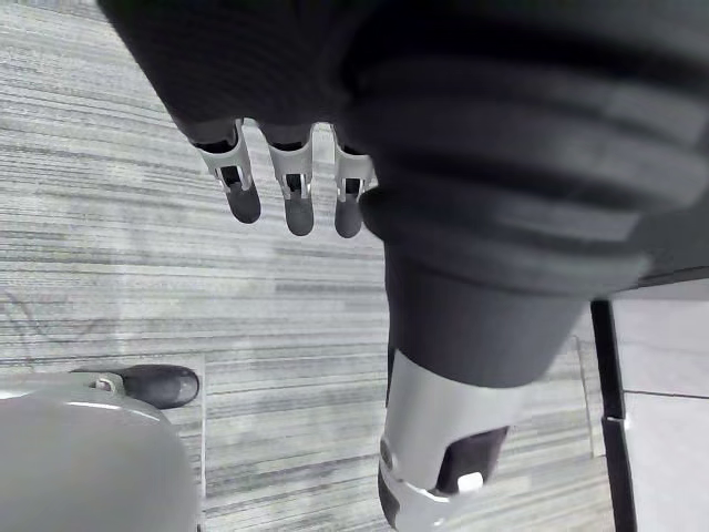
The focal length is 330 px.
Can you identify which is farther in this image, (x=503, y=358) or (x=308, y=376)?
(x=308, y=376)

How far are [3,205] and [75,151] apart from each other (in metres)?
0.135

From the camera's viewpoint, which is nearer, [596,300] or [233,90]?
[233,90]

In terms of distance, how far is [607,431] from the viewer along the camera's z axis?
97.4cm

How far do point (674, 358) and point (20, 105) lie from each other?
1.458 meters

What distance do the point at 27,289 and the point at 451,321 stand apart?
702 millimetres

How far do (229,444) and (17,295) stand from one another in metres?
0.406

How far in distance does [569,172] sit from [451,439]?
5.8 centimetres

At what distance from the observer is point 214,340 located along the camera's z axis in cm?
59.9

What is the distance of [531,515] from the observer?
80.4 centimetres

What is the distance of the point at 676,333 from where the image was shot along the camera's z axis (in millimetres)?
825

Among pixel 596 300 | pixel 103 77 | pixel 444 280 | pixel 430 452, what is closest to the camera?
pixel 444 280

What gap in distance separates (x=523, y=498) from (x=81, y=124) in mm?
1201

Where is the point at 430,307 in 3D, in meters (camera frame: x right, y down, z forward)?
(0.012, 0.006, 0.062)

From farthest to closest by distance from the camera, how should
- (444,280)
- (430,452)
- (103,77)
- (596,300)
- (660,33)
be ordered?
1. (596,300)
2. (103,77)
3. (430,452)
4. (444,280)
5. (660,33)

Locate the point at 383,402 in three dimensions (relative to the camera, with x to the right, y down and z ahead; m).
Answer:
(0.043, 0.266, 0.702)

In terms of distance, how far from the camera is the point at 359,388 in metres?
0.688

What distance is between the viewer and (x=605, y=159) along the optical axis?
45 millimetres

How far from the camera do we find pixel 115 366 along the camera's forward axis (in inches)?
21.33

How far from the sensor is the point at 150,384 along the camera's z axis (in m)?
0.492

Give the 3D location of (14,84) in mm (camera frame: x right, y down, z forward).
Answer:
(-581, -319, 541)

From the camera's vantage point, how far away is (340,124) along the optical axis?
0.062 metres

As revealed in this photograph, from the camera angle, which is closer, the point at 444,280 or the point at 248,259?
the point at 444,280
